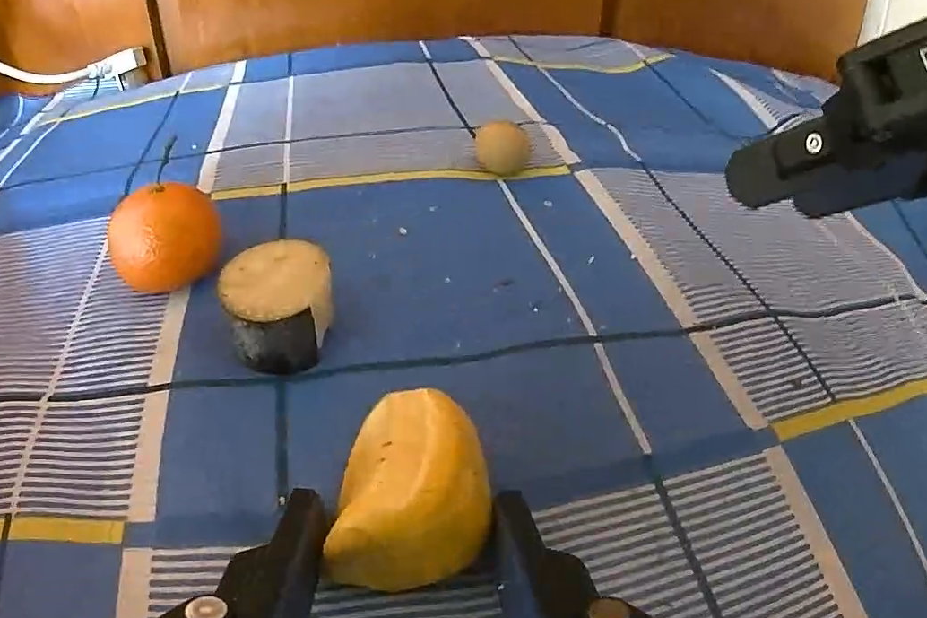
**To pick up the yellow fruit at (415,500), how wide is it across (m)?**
About 0.03 m.

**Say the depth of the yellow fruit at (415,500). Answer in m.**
About 0.10 m.

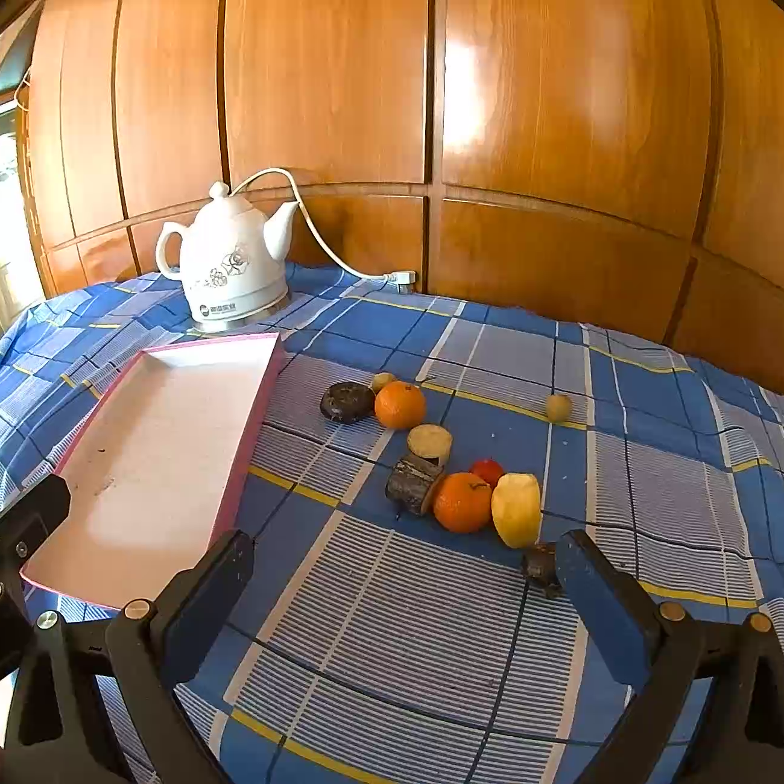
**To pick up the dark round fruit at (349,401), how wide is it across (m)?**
About 0.04 m.

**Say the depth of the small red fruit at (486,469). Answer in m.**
About 0.25 m.

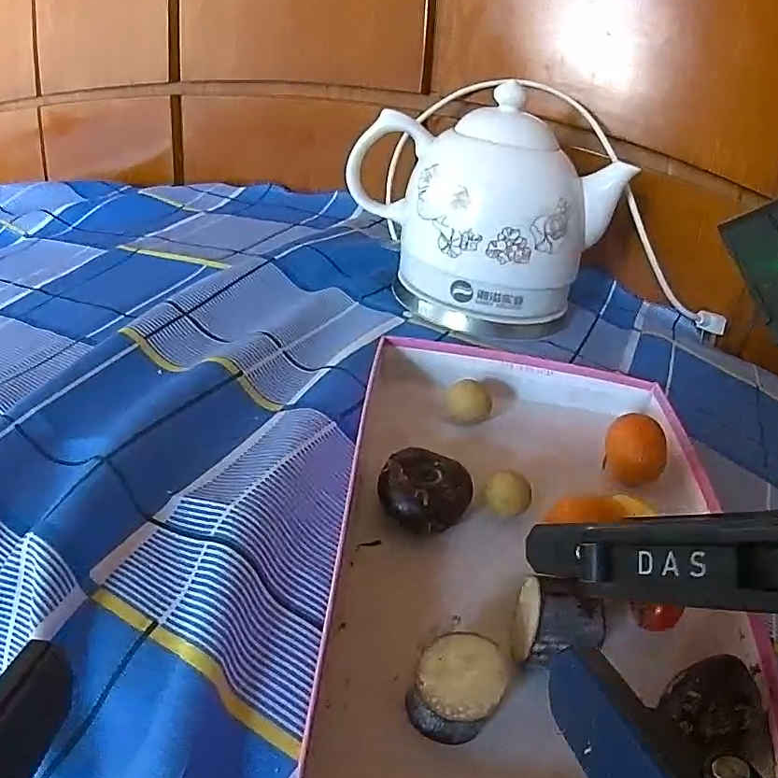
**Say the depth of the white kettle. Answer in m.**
About 0.36 m.

